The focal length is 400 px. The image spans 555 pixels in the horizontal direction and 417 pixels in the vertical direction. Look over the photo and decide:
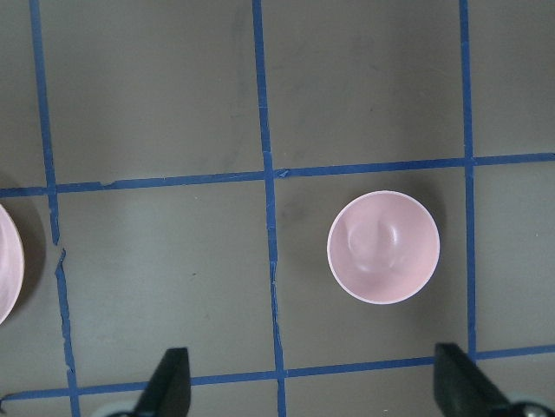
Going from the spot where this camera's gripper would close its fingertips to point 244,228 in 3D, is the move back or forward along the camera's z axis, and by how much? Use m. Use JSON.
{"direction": "forward", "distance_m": 0.302}

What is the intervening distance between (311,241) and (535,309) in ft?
0.95

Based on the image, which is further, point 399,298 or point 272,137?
point 272,137

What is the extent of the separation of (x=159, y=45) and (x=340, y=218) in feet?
0.89

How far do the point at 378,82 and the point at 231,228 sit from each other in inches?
9.27

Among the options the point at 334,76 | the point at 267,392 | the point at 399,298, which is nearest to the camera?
the point at 399,298

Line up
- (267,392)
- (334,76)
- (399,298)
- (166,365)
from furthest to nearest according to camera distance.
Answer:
1. (267,392)
2. (334,76)
3. (399,298)
4. (166,365)

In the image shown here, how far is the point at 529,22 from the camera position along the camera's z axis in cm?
45.8

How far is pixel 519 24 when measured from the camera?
0.46m

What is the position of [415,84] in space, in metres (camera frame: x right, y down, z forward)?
(0.156, -0.142, 0.458)

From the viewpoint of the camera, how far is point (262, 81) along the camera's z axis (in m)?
0.45

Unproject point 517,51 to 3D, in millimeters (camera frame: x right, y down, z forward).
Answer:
(274, -182, 461)

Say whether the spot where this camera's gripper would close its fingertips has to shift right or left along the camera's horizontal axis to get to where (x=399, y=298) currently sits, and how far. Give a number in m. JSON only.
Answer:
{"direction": "right", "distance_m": 0.115}

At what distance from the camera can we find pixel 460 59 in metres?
0.46

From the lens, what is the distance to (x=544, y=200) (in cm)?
47.9

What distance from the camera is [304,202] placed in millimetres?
464

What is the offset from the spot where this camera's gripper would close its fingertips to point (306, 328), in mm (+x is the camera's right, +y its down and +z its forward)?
(21, 83, 317)

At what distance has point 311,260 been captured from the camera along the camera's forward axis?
0.47 metres

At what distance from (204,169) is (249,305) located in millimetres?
165

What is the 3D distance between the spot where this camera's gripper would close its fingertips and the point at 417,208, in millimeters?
302

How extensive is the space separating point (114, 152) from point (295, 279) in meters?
0.25

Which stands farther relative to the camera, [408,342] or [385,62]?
[408,342]

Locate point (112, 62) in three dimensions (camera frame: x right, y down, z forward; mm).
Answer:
(-181, -161, 438)

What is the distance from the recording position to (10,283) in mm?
438

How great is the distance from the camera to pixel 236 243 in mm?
463

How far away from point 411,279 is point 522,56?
28.7 centimetres
